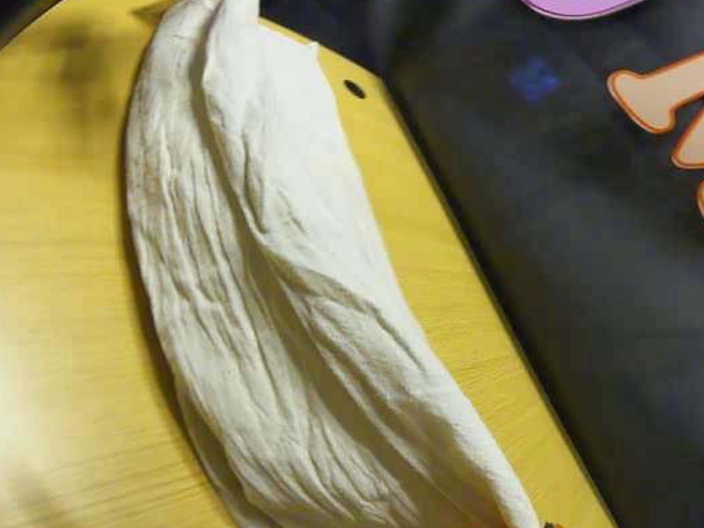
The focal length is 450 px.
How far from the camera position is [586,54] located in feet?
1.705

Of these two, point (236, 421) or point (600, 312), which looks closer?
point (236, 421)

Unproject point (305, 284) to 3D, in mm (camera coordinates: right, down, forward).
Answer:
(-17, 8, 157)

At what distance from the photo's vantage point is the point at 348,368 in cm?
14.7

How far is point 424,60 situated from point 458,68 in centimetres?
9.9

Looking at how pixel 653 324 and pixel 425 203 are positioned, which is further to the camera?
pixel 425 203

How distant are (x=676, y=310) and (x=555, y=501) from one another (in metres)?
0.332

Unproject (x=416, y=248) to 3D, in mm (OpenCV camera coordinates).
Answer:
(84, -23, 573)

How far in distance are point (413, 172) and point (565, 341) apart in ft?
1.315

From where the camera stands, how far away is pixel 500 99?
604 millimetres

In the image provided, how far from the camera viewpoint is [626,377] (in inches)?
18.70

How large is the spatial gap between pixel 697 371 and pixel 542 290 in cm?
25.9

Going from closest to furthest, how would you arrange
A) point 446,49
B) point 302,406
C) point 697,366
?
point 302,406
point 697,366
point 446,49

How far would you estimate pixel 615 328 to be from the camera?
1.629 feet

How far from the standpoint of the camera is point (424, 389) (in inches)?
5.15

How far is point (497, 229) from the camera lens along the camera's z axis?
0.627m

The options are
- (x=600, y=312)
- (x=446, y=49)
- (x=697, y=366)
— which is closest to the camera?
(x=697, y=366)

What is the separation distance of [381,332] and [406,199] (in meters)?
0.519

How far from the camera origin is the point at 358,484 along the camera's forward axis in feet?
0.470

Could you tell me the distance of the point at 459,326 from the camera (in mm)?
528

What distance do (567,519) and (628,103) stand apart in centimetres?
65.9

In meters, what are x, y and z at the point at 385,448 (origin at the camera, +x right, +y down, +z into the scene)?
(0.008, 0.072, 0.140)

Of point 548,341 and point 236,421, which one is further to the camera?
point 548,341
